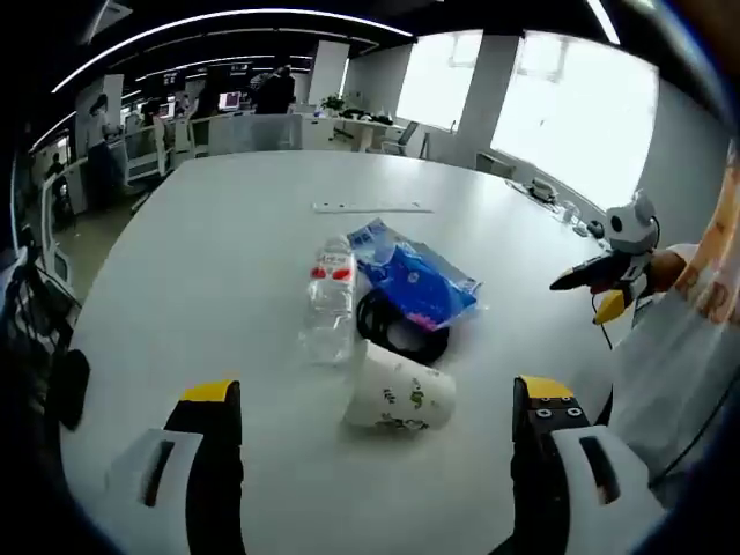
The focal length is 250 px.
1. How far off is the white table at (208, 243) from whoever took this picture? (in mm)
Around 326 mm.
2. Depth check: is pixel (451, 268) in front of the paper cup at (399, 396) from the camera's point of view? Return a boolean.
False
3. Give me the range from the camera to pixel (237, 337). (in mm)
Around 221 mm.
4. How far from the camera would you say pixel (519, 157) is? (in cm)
Around 214.8 cm.
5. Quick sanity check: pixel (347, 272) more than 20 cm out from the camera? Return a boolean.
True
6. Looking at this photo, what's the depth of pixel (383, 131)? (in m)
Around 3.102 m.
